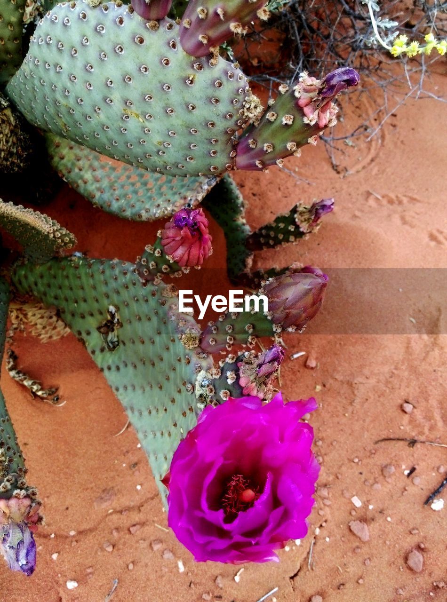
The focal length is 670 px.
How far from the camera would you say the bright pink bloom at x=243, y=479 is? 29 cm
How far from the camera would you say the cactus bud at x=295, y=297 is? 30 cm
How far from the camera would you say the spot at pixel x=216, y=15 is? 26 cm
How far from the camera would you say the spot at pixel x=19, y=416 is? 45 cm
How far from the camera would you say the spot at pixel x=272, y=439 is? 28 cm
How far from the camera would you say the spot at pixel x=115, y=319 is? 39 cm
